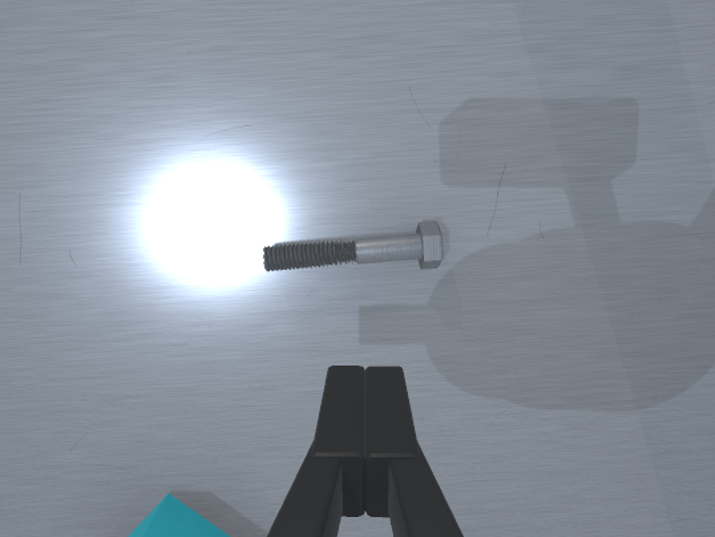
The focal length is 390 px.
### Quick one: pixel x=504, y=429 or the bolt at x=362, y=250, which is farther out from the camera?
Pixel x=504, y=429 is more distant.

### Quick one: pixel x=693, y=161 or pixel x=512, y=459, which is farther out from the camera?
Pixel x=512, y=459 is more distant.

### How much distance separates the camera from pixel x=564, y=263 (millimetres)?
Close to 156 millimeters.

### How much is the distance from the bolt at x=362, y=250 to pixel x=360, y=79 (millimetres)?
Looks like 62 millimeters.

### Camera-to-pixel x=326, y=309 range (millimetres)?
Roughly 157 millimeters from the viewpoint.

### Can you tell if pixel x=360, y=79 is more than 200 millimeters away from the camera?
nope

